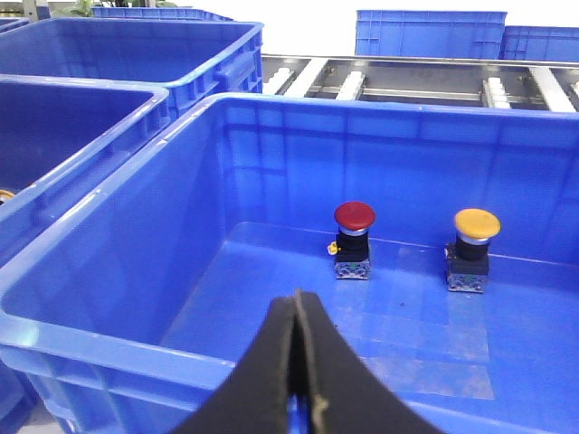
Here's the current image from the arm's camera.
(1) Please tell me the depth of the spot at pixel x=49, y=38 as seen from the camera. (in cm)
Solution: 82.4
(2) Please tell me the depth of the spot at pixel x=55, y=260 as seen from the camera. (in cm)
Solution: 26.0
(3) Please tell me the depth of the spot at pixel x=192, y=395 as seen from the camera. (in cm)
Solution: 19.5
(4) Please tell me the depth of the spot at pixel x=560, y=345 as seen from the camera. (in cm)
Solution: 36.7
